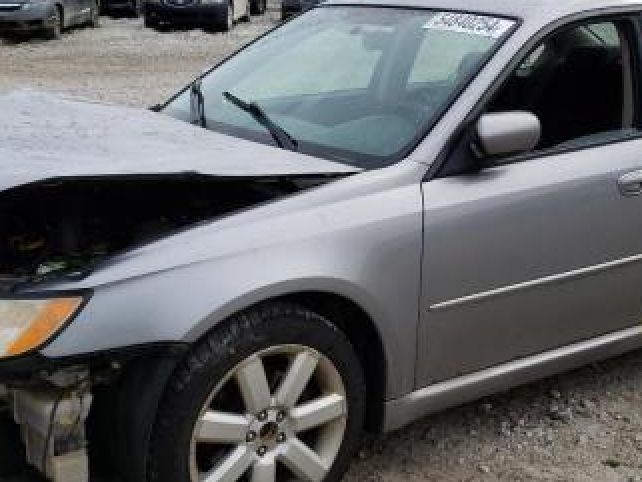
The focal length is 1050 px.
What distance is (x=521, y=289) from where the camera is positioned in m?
3.44

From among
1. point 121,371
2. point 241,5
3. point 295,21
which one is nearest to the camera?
point 121,371

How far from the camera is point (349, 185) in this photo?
10.3 feet

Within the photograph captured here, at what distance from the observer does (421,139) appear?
3341mm

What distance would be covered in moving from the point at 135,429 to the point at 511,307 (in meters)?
1.33

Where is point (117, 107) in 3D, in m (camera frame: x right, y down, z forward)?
(-0.79, -0.52, 4.08)

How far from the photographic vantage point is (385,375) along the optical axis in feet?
10.6

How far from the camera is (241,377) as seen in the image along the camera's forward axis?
2.88 meters

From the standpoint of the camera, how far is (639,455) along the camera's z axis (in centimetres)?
369

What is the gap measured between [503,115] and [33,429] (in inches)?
66.4

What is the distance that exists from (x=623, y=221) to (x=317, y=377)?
130 centimetres

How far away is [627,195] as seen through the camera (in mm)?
3658

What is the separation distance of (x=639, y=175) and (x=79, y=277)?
6.67ft

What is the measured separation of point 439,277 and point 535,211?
434 mm

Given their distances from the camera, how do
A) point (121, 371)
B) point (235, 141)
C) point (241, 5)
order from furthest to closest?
point (241, 5)
point (235, 141)
point (121, 371)

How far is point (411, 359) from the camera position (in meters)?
3.26

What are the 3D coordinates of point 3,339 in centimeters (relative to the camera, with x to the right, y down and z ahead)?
(-77, 24, 258)

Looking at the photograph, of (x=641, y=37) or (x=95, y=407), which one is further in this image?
(x=641, y=37)

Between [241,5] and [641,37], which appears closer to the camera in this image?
[641,37]

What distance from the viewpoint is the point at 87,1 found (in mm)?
20736

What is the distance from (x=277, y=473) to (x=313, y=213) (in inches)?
30.3

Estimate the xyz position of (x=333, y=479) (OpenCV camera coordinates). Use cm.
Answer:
(4, 72, 318)

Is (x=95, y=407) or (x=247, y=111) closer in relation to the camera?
(x=95, y=407)
